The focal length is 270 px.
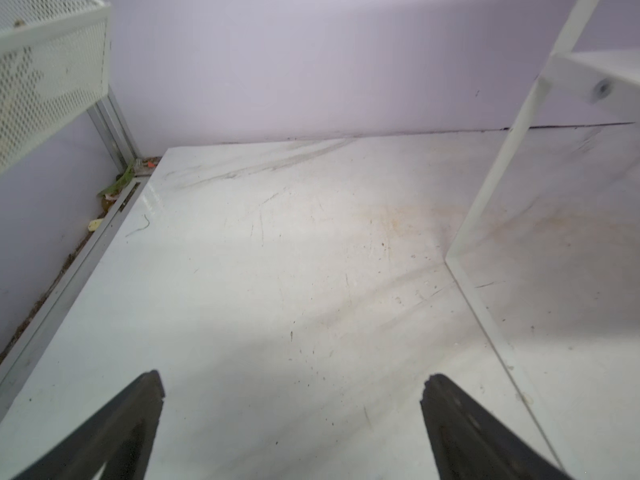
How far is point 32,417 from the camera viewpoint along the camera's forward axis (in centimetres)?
17.2

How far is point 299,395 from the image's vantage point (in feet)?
0.623

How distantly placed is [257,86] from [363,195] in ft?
0.707

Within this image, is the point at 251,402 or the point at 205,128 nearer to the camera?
the point at 251,402

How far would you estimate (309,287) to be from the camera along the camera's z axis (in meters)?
0.249

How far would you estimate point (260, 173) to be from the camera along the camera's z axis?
371mm

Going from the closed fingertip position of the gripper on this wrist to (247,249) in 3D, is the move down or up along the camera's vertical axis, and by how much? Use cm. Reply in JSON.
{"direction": "up", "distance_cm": 4.0}

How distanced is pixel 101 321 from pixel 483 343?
1.037 ft

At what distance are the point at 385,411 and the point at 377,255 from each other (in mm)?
131

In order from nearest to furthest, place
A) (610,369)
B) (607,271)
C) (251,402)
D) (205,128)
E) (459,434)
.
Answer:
(459,434), (251,402), (610,369), (607,271), (205,128)

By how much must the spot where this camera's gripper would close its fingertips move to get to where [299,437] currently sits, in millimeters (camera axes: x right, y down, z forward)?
(-5, 69, 78)

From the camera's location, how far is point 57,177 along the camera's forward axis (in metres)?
0.307

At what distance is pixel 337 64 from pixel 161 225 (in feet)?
0.995

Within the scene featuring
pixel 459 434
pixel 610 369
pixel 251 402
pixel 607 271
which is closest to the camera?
pixel 459 434

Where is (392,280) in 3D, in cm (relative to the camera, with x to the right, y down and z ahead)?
(6.5, 3.5, 25.7)

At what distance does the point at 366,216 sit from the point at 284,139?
21.2 cm

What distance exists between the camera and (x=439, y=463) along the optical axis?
9.6 cm

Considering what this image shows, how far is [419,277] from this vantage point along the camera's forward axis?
26.0cm

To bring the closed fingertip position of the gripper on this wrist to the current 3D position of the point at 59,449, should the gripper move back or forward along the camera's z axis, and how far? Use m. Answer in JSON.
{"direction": "back", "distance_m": 0.038}

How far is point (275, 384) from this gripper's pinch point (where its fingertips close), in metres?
0.112

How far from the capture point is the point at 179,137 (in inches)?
16.56

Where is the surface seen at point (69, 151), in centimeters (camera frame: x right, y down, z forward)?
(-33.0, -11.0, 32.4)

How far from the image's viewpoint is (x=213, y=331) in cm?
21.9

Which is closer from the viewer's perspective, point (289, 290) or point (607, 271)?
point (289, 290)

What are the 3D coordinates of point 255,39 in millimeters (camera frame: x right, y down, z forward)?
(-86, -245, 341)

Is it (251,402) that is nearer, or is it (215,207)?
(251,402)

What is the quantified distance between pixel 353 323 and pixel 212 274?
5.55 inches
